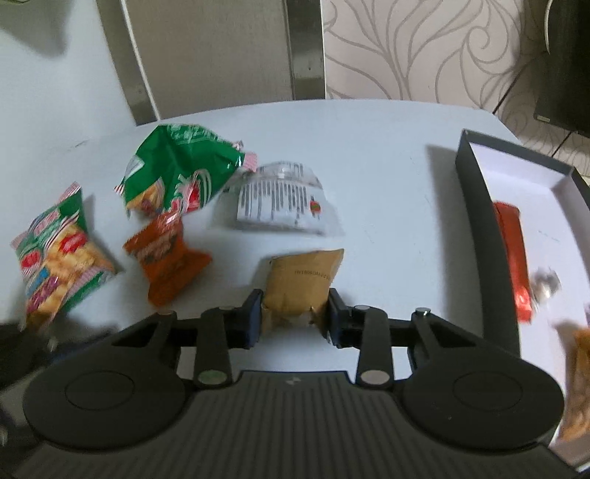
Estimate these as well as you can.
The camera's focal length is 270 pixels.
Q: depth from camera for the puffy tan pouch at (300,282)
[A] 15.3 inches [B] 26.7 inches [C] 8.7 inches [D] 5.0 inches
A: D
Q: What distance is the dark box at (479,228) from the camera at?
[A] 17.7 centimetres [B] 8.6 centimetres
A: A
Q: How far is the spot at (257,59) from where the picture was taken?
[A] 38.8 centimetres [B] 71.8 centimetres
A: A
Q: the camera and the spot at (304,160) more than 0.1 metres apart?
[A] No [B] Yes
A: B
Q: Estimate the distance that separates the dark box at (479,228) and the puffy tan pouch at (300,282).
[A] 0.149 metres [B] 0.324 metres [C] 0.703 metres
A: A
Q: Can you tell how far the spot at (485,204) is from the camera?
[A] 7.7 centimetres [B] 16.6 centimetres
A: B
